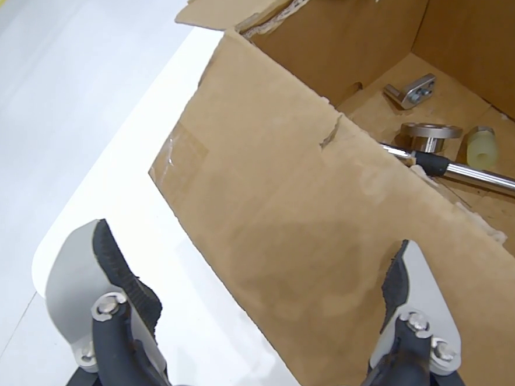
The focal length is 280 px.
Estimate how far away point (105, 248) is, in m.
0.084
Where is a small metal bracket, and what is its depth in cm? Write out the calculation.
Pixel: (419, 90)
Edge pixels: (390, 98), (433, 87)
Size in the image = sqrt((433 - 390)**2 + (98 - 87)**2) = 44 px
Actual size ~ 4.2 cm
Depth = focal length * actual size / size in the image = 280 * 4.2 / 44 = 26.7 cm
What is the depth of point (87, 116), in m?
1.271
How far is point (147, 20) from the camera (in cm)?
140.0
